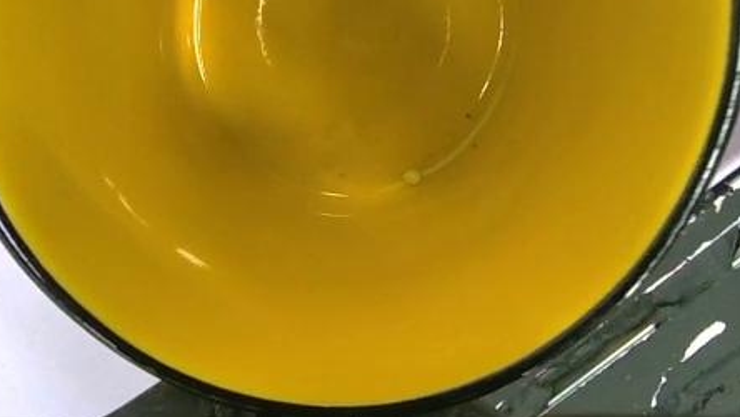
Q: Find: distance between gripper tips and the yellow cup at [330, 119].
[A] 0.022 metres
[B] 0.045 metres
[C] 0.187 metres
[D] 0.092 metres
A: [B] 0.045 metres
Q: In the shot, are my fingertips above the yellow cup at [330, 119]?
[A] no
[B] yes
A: [A] no
